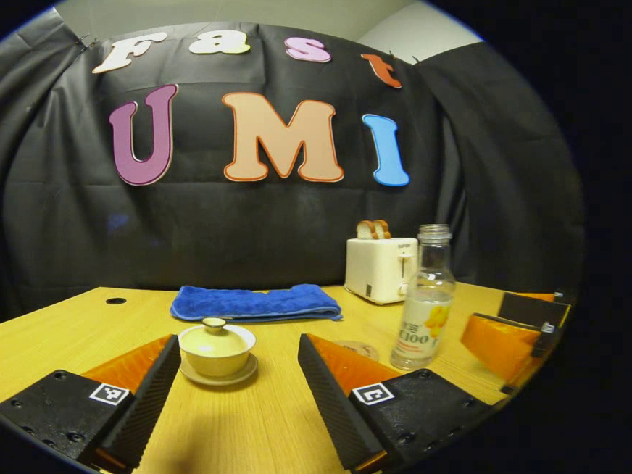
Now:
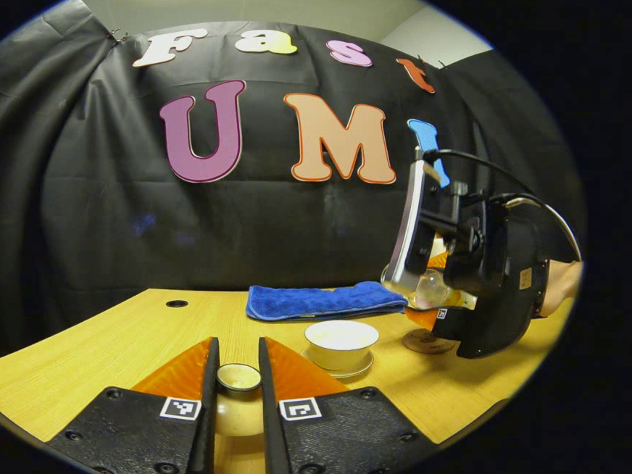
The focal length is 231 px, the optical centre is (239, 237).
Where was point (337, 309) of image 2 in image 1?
[254, 313]
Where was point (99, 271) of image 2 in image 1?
[54, 270]
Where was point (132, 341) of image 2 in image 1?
[61, 331]
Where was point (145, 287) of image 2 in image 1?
[95, 285]
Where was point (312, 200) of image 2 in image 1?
[248, 200]
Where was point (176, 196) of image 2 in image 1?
[121, 198]
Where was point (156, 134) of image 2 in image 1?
[106, 139]
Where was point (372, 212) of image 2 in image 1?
[316, 212]
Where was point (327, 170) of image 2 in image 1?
[263, 169]
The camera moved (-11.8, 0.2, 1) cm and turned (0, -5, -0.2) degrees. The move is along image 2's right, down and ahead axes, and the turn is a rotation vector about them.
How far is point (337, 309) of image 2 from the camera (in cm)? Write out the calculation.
Match in image 1: (254, 313)
Lens distortion: too large to triangulate
Estimated depth ≈ 38.1 cm
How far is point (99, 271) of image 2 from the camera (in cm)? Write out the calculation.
Match in image 1: (54, 270)
Lens distortion: too large to triangulate
Estimated depth ≈ 58.0 cm
